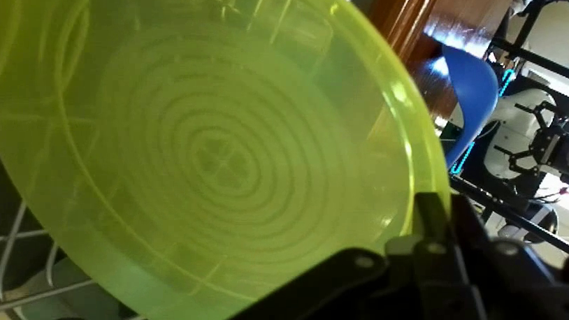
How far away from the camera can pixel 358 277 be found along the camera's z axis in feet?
0.37

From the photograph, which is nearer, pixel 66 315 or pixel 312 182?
pixel 312 182

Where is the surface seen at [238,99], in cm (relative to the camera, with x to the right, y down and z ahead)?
(-1.6, -2.2, 19.2)

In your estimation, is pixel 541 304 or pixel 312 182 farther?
pixel 312 182

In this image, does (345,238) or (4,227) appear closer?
(345,238)

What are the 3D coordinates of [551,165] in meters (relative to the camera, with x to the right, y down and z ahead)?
(0.541, 0.012, 0.983)

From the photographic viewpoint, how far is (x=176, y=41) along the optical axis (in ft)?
0.62

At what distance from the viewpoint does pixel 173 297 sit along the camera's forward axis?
0.817ft

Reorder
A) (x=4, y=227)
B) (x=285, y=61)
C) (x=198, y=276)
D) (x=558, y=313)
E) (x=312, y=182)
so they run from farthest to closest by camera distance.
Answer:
(x=4, y=227) > (x=198, y=276) > (x=312, y=182) > (x=285, y=61) > (x=558, y=313)

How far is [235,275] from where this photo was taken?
237 mm

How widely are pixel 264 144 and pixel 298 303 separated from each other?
10.0 centimetres

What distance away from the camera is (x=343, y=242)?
203 millimetres

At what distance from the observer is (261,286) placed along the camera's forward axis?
0.23 m

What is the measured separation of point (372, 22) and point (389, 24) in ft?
0.04

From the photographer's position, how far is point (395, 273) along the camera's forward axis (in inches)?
4.80

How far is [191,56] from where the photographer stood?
7.47 inches

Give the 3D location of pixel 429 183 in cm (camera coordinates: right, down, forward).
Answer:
(4.9, 0.8, 16.8)

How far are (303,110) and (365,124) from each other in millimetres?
24

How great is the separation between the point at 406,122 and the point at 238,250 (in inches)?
4.10

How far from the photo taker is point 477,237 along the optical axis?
130 millimetres

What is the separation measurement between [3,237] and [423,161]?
9.33 inches

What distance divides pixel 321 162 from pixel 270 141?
0.02m

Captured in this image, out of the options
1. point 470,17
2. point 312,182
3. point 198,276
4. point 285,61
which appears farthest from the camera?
point 470,17
